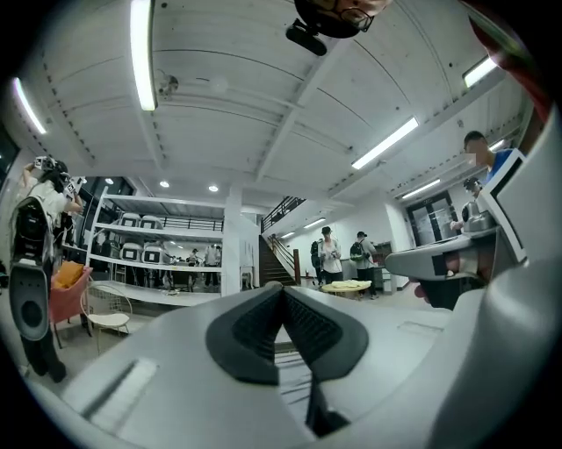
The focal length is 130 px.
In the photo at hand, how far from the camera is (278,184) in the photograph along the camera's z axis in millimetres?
3063

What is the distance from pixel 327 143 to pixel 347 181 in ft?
4.357

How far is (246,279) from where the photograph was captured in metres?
4.275

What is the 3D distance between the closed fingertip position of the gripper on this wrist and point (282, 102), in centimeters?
183.8

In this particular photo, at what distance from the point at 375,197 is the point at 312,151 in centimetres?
256.9

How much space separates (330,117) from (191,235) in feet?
8.331

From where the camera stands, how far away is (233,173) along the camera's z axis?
103.47 inches

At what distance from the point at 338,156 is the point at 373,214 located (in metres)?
2.165

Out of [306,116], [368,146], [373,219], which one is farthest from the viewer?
[373,219]

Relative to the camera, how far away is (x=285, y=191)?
3.121 meters

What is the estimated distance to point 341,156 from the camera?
2.366m

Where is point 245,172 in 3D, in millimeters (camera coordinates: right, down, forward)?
(-747, -1052, 2749)

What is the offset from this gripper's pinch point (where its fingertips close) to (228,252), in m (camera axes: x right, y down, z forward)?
(-0.855, 0.480, 1.981)

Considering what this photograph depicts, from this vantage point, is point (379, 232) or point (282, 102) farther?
point (379, 232)

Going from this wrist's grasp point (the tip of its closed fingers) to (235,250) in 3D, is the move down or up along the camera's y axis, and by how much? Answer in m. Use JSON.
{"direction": "down", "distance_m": 0.464}

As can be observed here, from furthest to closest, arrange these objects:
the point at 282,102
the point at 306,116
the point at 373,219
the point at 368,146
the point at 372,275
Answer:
the point at 373,219 → the point at 372,275 → the point at 368,146 → the point at 306,116 → the point at 282,102

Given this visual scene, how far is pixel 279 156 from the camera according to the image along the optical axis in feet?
7.755

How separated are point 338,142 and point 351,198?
241.2 centimetres

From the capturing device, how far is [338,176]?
3.035 meters

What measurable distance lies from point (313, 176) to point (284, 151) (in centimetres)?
108.9

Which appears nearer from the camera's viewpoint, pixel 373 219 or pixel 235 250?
pixel 235 250

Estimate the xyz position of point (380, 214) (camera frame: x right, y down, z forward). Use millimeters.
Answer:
(2854, -166, 3205)

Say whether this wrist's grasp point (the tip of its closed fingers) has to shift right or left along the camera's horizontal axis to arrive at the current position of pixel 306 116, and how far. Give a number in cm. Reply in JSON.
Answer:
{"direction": "right", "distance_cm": 38.2}

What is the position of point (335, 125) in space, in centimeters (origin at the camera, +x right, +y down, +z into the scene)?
(86.3, -147.6, 171.3)

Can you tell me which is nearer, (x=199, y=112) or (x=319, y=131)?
(x=199, y=112)

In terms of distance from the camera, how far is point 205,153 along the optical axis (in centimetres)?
208.7

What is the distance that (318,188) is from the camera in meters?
3.527
